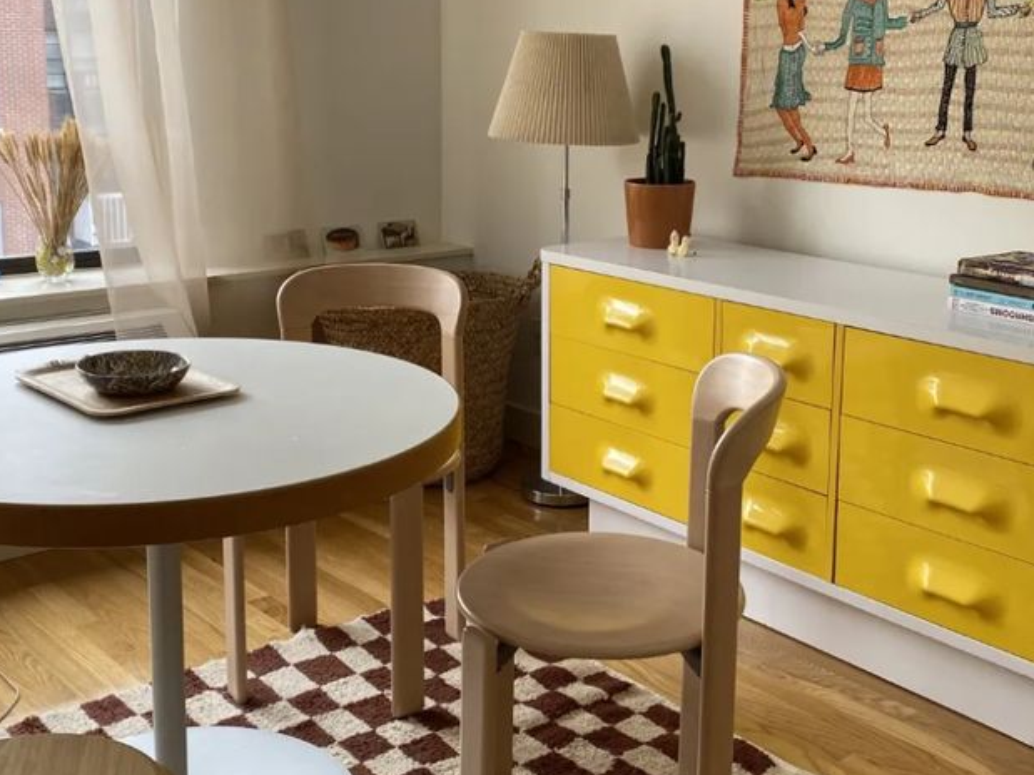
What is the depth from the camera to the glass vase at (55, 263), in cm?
349.8
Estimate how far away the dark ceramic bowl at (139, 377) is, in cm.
206.5
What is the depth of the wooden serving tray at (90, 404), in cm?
204.7
